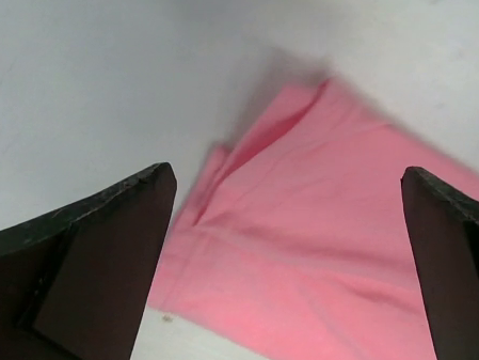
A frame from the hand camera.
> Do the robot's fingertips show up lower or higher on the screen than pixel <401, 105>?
lower
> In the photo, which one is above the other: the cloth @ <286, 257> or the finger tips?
the finger tips
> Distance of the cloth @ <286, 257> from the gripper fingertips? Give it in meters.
approximately 0.148 m
